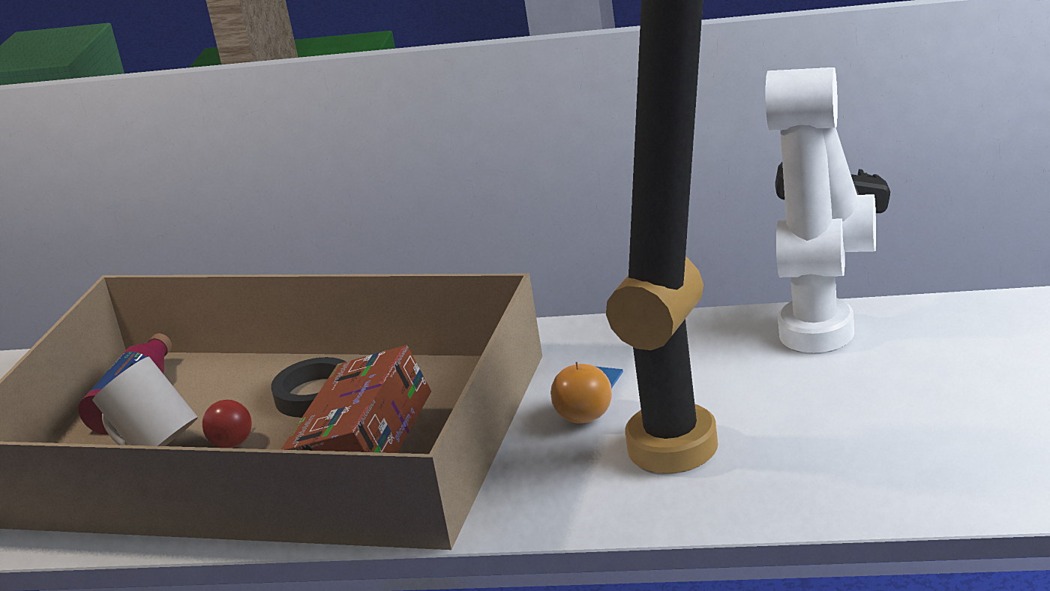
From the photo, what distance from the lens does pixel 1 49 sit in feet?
14.57

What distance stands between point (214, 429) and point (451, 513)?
0.37 metres

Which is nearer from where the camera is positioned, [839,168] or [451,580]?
[839,168]

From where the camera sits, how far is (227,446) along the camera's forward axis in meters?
1.97

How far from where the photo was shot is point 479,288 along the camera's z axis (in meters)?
2.05

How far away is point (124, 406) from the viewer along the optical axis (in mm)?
1936

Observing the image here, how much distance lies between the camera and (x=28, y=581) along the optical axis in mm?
1838

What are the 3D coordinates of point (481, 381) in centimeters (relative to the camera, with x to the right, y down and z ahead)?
(-5.0, 9.7, 184.7)

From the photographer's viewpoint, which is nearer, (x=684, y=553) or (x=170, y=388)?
(x=684, y=553)

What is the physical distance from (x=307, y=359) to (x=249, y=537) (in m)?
0.35

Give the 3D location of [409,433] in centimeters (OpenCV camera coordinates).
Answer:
(-13.9, 16.6, 196.2)

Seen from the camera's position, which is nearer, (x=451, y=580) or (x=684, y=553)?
(x=684, y=553)

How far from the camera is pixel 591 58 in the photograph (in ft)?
7.64

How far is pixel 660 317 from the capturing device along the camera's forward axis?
172.1cm

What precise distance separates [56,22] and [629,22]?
2.32m

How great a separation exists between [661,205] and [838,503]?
0.37 meters

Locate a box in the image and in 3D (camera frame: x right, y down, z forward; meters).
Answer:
[364, 406], at (-0.181, 0.125, 1.853)

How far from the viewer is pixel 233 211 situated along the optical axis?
99.35 inches
